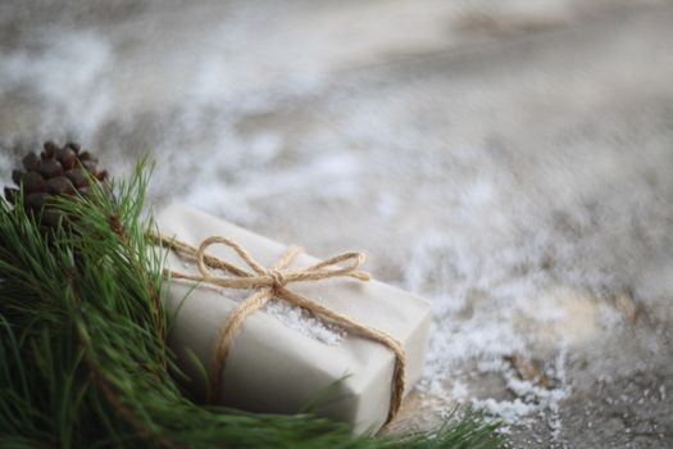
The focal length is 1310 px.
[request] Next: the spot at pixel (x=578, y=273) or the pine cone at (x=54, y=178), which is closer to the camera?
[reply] The pine cone at (x=54, y=178)
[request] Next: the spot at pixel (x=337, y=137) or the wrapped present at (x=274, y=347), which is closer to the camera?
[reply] The wrapped present at (x=274, y=347)
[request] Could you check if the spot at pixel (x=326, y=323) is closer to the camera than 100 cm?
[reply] Yes
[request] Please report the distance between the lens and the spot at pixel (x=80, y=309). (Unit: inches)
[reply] About 23.2 in
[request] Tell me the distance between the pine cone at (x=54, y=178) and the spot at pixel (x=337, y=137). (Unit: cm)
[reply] About 26.9 cm
